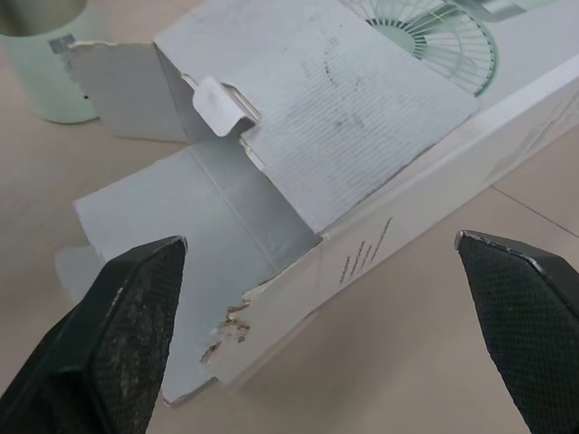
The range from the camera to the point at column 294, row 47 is 17.8 centimeters.
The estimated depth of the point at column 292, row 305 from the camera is 17.0 centimeters.
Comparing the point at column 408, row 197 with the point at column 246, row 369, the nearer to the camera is the point at column 408, row 197.
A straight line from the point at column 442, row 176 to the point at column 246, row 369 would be 13.1 centimeters long.
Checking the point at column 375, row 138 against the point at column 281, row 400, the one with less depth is the point at column 375, row 138.
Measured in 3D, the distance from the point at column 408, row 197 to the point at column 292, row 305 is 6.8 centimeters.
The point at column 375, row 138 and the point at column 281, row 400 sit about 12.9 centimeters from each other.
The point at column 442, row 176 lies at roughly 16.8 centimeters from the camera.
